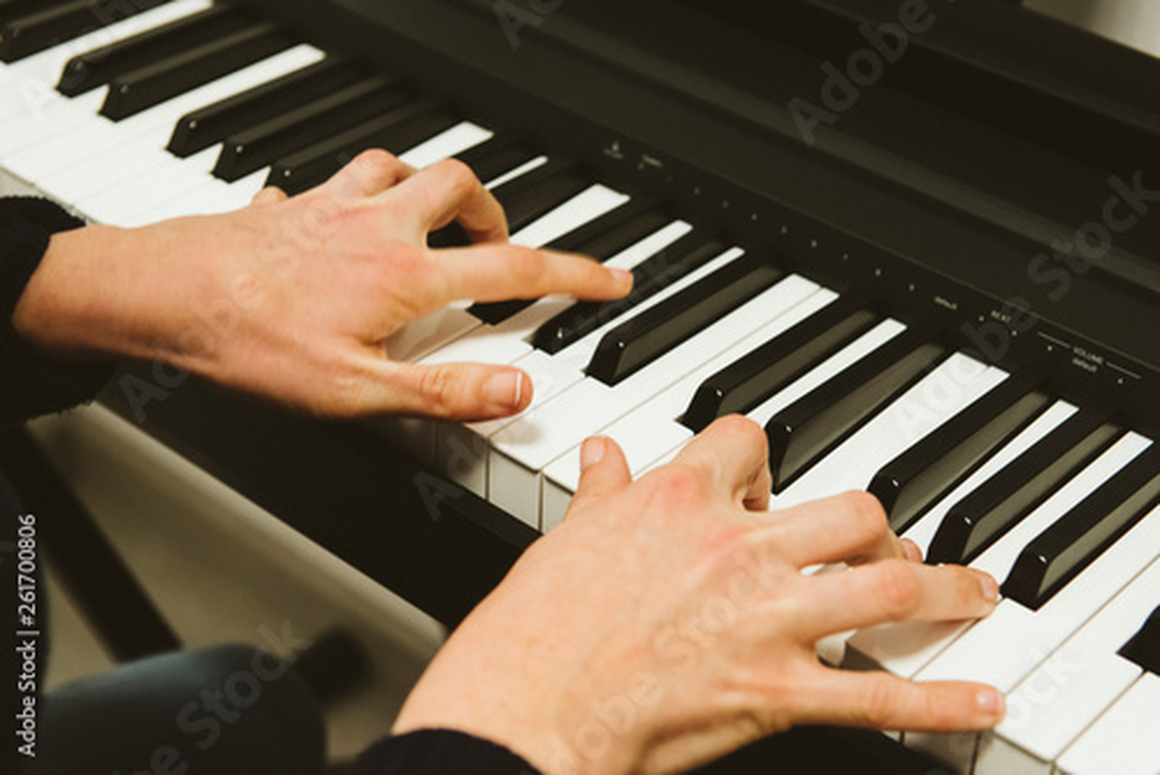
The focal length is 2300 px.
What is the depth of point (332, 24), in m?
0.935
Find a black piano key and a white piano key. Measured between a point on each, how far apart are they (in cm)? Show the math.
Black piano key: pixel (592, 247), depth ≈ 82.0 cm
White piano key: pixel (613, 402), depth ≈ 74.9 cm
Offset across the image ≈ 5.5 cm
Depth offset = 82.0 - 74.9 = 7.1 cm
Straight-line distance = sqrt(offset across the image^2 + depth offset^2) = sqrt(5.5^2 + 7.1^2) = 9.0 cm
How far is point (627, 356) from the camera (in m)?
0.763
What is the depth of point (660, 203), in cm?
84.4
